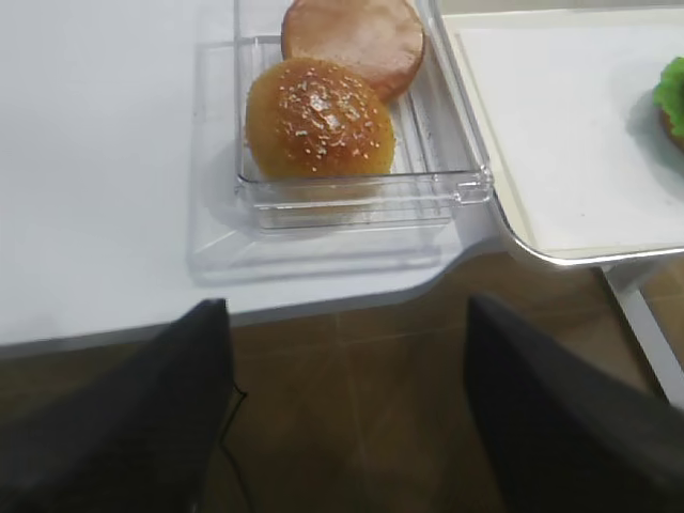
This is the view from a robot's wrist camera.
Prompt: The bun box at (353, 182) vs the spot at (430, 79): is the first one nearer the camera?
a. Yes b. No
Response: a

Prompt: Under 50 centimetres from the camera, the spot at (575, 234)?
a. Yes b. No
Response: a

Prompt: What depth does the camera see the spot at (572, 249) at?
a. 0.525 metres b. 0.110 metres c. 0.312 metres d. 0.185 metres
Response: c

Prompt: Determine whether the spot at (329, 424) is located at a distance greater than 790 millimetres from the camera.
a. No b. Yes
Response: b

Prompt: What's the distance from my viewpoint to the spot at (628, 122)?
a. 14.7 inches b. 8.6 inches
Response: a

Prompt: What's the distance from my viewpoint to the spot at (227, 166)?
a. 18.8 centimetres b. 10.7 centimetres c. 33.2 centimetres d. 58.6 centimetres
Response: c

